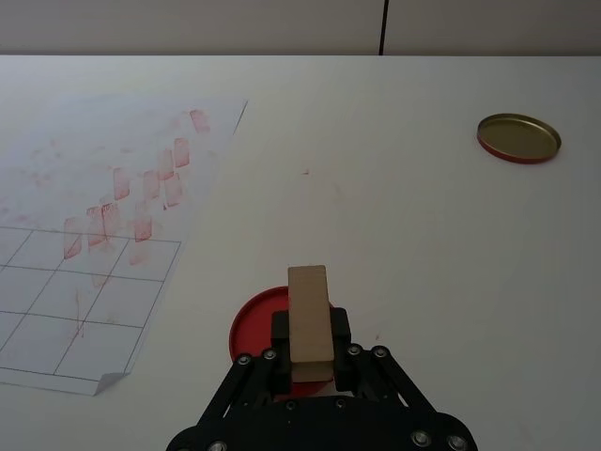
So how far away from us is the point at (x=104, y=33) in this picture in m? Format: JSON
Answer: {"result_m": 0.432}
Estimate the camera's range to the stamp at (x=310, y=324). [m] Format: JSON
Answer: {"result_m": 0.159}
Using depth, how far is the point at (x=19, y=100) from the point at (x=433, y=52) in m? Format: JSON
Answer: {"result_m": 0.450}
